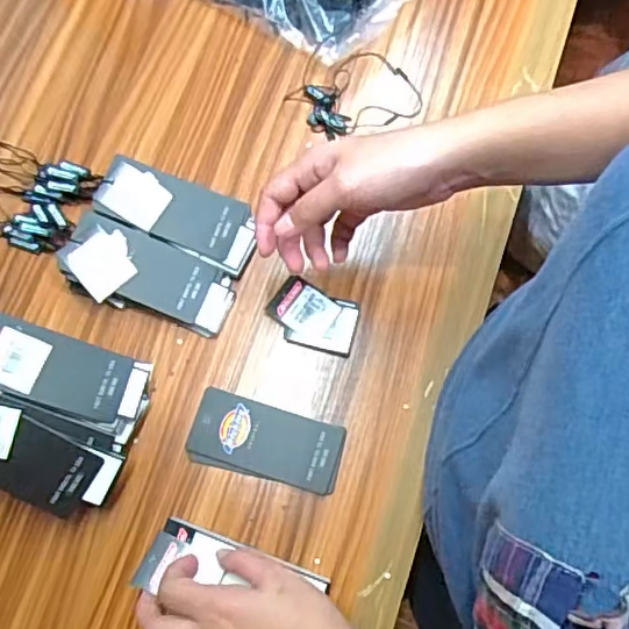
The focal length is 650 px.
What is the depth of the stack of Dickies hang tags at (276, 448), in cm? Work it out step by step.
Edge pixels: (193, 421), (340, 462)
Real size ≈ 11.3 cm
Size in pixels = √((340 - 193)² + (462 - 421)²) = 153 px
Depth = focal length × real size / size in pixels = 650 × 11.3 / 153 = 48.0 cm
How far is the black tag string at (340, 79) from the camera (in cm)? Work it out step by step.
Edge pixels: (310, 131), (404, 71)
Real size ≈ 9.4 cm
Size in pixels = √((404 - 310)² + (131 - 71)²) = 112 px
Depth = focal length × real size / size in pixels = 650 × 9.4 / 112 = 54.6 cm
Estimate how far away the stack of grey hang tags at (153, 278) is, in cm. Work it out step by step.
Edge pixels: (68, 241), (231, 309)
Real size ≈ 13.6 cm
Size in pixels = √((231 - 68)² + (309 - 241)²) = 177 px
Depth = focal length × real size / size in pixels = 650 × 13.6 / 177 = 49.9 cm
